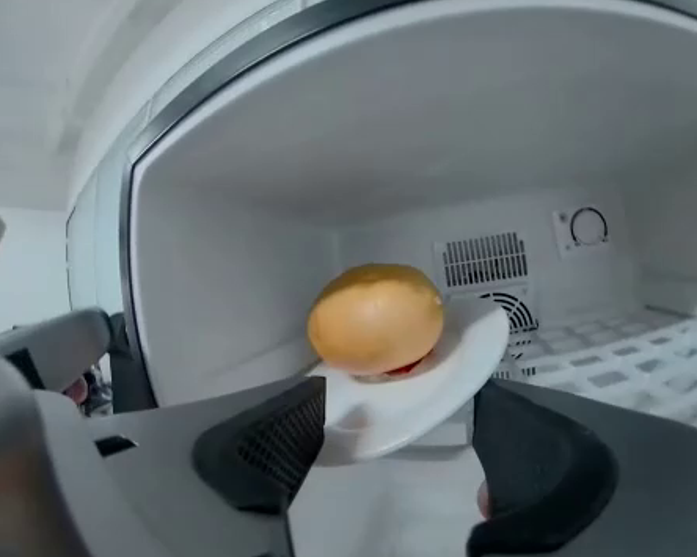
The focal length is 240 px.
- Compare the point at (x=275, y=110) with the point at (x=189, y=228): which one is closer to the camera?
= point at (x=275, y=110)
- For the point at (x=569, y=131) and the point at (x=602, y=298), which is farther from the camera?
= point at (x=602, y=298)
- What's the distance to the point at (x=372, y=345) from the camera position? Report lengths in inches.
= 4.1
- is the camera less than 4 in away from the point at (x=410, y=240)
Reply YES or NO.
= NO
- What depth would a depth sensor at the camera report for the point at (x=375, y=259)? Report lengths in inches.
= 10.4
- distance from the point at (x=189, y=228) to the point at (x=410, y=240)? Report lengths in inches.
= 7.8
